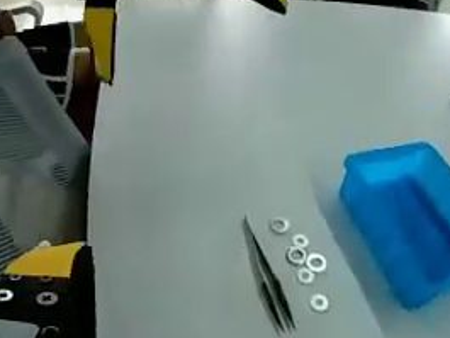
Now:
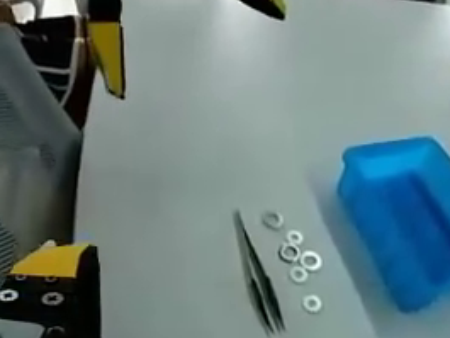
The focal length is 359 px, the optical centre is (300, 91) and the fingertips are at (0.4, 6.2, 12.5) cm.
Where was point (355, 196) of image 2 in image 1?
[357, 200]
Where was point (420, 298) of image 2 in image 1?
[421, 295]
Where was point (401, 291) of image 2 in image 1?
[404, 290]
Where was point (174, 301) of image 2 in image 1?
[185, 305]
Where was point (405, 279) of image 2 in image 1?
[407, 278]
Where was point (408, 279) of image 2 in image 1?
[410, 278]
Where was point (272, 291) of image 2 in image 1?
[281, 293]
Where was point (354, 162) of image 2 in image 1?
[355, 167]
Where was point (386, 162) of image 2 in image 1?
[385, 167]
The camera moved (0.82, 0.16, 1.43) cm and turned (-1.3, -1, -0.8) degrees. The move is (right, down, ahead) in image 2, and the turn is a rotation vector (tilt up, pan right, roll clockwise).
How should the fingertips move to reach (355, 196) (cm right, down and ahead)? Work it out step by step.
In image 1: (357, 200)
Lens distortion: small
Without the rotation = (357, 200) rotated by (1.3, 1, 0.8) degrees = (362, 192)
Parallax in x = 362 - 355 = 7 px, too small to triangulate
Depth: about 32.9 cm
Right of the camera: about 5.2 cm
Down from the camera: about 9.9 cm
From the fingertips = (right, down, depth) - fingertips = (5.2, 9.9, 32.9) - (0.4, 6.2, 12.5) = (4.8, 3.7, 20.4) cm
Is that point where the fingertips would close? no
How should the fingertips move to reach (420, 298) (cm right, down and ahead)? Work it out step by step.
In image 1: (421, 295)
Lens distortion: too large to triangulate
Depth: about 23.8 cm
Right of the camera: about 9.4 cm
Down from the camera: about 16.3 cm
From the fingertips = (right, down, depth) - fingertips = (9.4, 16.3, 23.8) - (0.4, 6.2, 12.5) = (9.0, 10.1, 11.3) cm
Is that point where the fingertips would close? no
